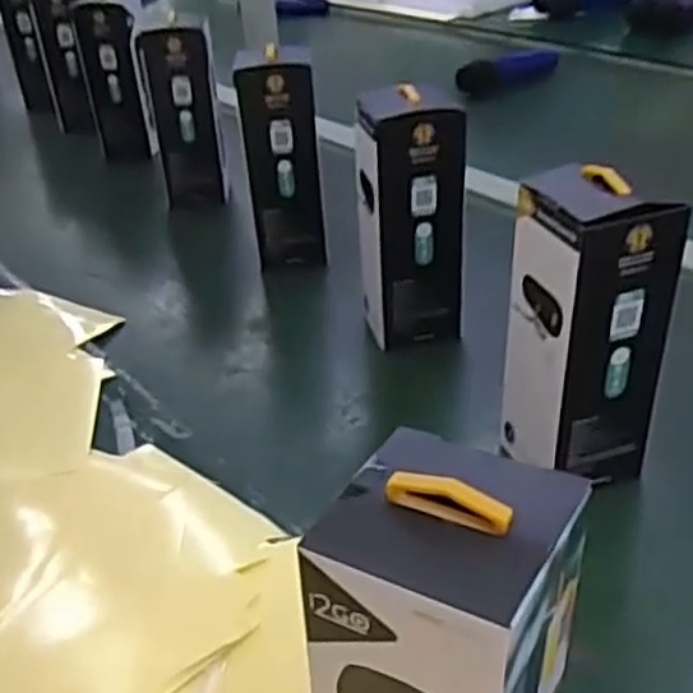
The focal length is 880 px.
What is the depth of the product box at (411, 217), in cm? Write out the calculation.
Endpoints: (406, 82), (406, 347)
Real size ≈ 22.6 cm
Size in pixels = 347 − 82 = 265 px
Depth = focal length × real size / size in pixels = 880 × 22.6 / 265 = 75.0 cm
